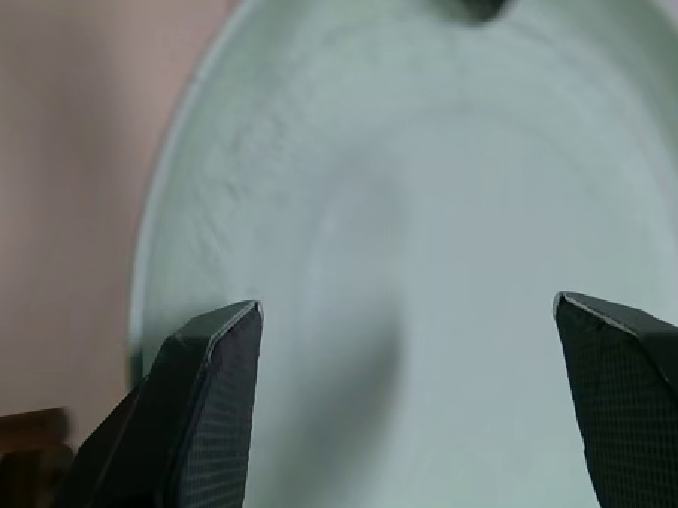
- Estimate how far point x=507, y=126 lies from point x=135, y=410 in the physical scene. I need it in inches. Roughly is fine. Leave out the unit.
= 5
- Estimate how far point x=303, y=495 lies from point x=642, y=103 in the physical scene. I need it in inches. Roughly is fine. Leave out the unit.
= 6
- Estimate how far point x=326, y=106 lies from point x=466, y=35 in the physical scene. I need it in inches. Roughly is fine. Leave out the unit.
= 2
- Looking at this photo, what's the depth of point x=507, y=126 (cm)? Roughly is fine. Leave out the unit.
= 16
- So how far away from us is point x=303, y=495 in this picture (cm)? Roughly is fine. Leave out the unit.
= 12
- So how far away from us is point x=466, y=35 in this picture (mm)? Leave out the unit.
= 149
